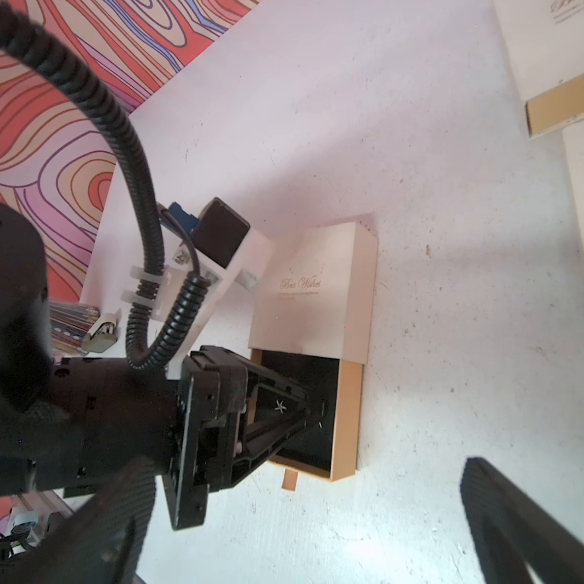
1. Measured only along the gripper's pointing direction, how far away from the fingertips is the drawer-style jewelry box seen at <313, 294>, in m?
Roughly 0.163 m.
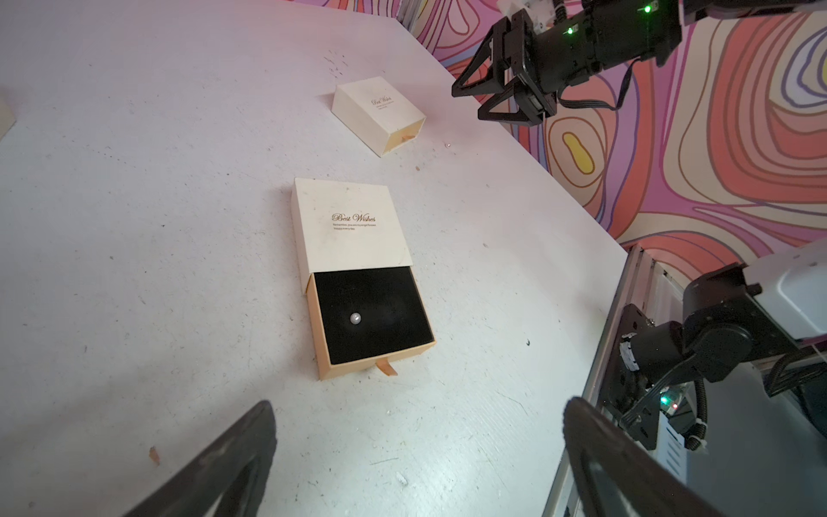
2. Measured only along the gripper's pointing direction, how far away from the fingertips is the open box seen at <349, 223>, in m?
Roughly 0.177 m.
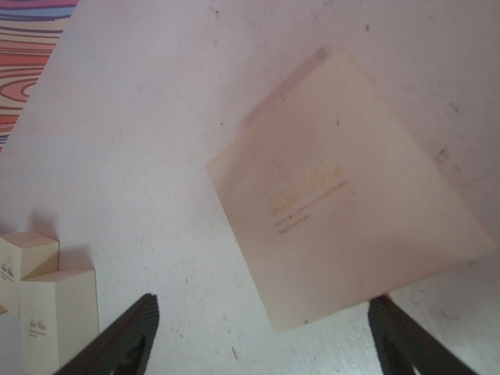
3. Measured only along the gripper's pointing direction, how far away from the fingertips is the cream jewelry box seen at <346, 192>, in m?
Roughly 0.023 m.
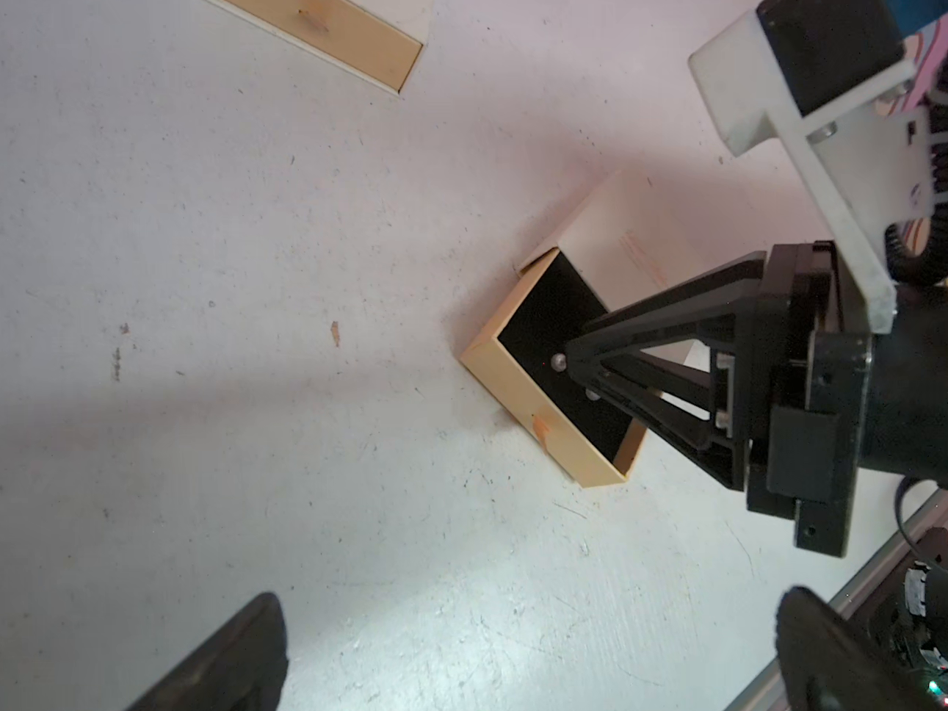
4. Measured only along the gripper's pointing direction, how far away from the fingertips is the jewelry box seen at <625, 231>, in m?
Roughly 0.204 m.
